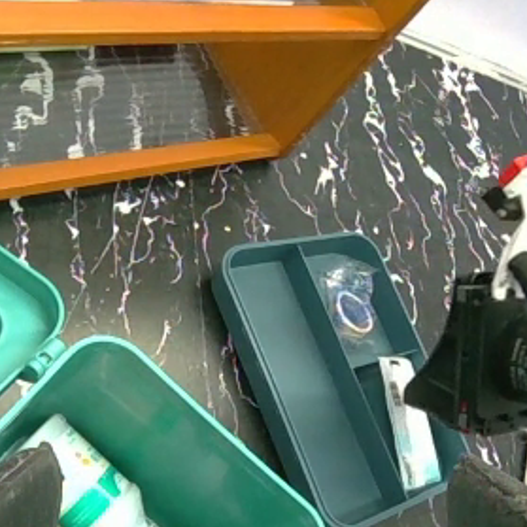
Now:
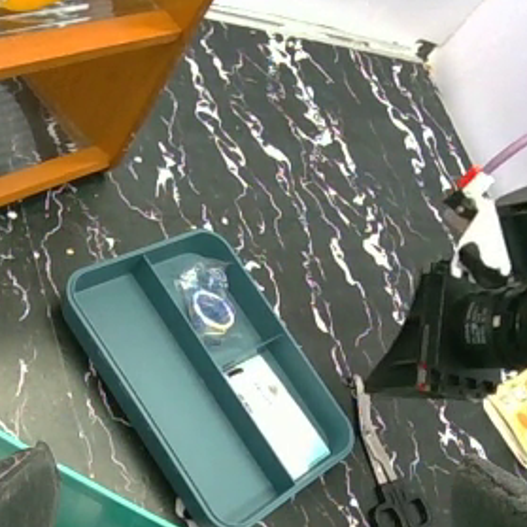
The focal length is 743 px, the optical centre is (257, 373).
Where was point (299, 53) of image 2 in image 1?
[470, 85]
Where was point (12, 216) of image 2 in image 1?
[180, 184]
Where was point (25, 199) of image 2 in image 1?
[194, 170]
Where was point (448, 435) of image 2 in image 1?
out of view
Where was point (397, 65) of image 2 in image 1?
out of view
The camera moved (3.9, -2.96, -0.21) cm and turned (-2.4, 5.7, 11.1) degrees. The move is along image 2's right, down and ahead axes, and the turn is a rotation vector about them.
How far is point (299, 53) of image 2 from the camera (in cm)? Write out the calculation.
In image 1: (470, 85)
Lens distortion: small
With the camera's turn undone = (470, 85) rotated by (2.4, -5.7, -11.1) degrees = (334, 26)
Parallax in x = 334 - 299 = 35 px
Pixels from centre = 334 - 257 = 77 px
Depth = (focal length * move right - pixels from centre * move ahead) / parallax = (743 * 3.9 - 77 * (-0.21)) / 35 = (2897.7 - (-16.17)) / 35 = 2913.87 / 35 = 83.3 cm
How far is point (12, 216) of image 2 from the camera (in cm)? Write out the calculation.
In image 1: (180, 184)
Lens distortion: small
With the camera's turn undone = (180, 184) rotated by (2.4, -5.7, -11.1) degrees = (64, 173)
Parallax in x = 64 - 12 = 52 px
Pixels from centre = 64 - 257 = -193 px
Depth = (focal length * move right - pixels from centre * move ahead) / parallax = (743 * 3.9 - (-193) * (-0.21)) / 52 = (2897.7 - 40.53) / 52 = 2857.17 / 52 = 54.9 cm
